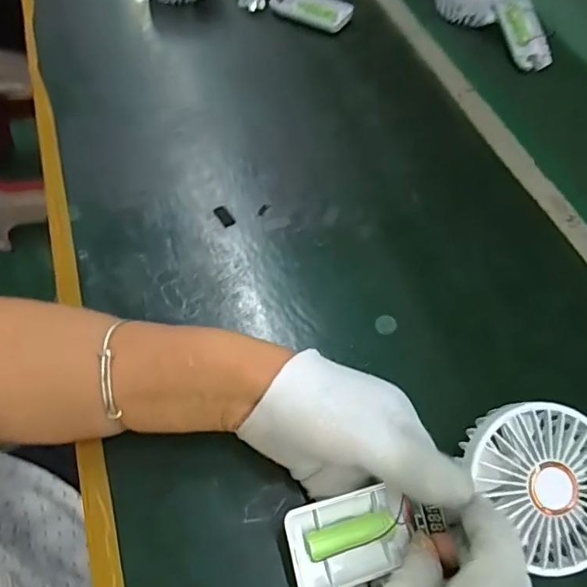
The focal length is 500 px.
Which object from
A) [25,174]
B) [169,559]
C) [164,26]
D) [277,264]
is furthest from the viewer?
[25,174]

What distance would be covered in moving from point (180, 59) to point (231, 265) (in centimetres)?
29.0

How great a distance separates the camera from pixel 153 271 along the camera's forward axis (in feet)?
1.32

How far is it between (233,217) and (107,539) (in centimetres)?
25.6

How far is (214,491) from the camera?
0.31 m

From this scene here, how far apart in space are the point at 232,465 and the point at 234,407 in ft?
0.19

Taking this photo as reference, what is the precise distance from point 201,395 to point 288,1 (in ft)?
1.69

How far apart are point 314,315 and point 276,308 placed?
0.03m

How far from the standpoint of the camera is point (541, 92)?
57.0 centimetres

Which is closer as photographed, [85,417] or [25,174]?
[85,417]

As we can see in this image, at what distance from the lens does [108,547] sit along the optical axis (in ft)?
0.99

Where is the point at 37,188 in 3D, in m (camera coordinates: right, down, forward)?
(-0.585, -0.242, 1.191)

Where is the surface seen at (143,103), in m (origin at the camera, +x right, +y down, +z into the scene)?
(-0.152, -0.193, 0.522)

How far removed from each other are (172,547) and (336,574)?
0.10 meters

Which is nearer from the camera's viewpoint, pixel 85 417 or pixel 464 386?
pixel 85 417

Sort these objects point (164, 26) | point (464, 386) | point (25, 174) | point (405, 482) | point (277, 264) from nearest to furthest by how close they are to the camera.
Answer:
point (405, 482), point (464, 386), point (277, 264), point (164, 26), point (25, 174)

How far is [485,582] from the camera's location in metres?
0.21

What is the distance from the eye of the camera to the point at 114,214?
44.0 centimetres

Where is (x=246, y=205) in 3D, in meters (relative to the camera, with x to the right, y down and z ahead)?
(-0.041, -0.078, 0.447)

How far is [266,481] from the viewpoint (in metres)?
0.32

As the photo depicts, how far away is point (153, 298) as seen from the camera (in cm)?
39.3

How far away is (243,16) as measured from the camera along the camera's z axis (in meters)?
0.61

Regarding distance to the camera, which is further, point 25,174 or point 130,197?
point 25,174
